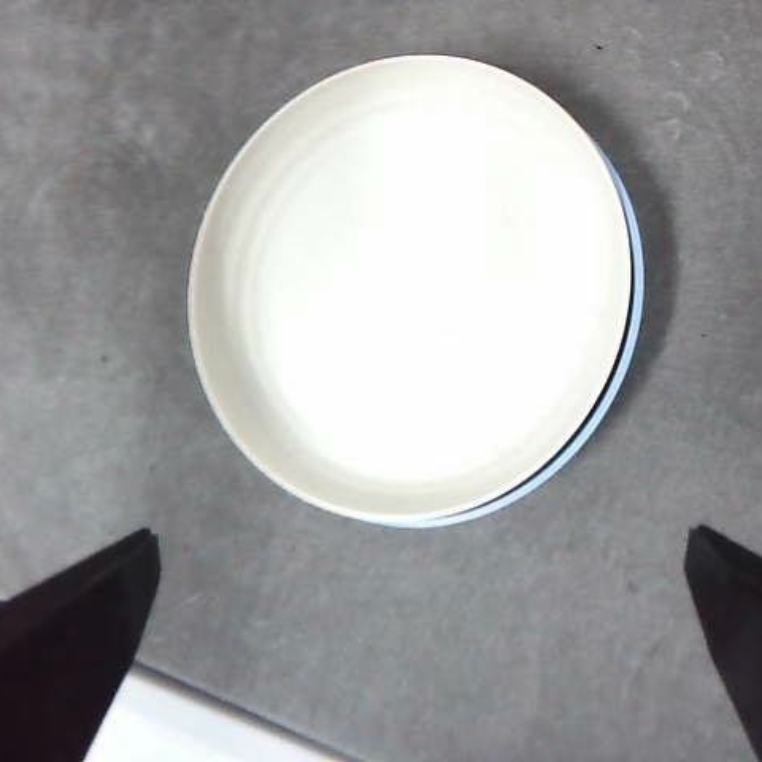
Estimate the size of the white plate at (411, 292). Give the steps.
Actual size ≈ 20.3 cm
Edges: (280, 483), (540, 93)
Size in pixels = √((540 − 280)² + (483 − 93)²) = 469 px
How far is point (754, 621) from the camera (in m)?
0.100
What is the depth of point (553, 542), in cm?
30.7
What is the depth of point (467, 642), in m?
0.316
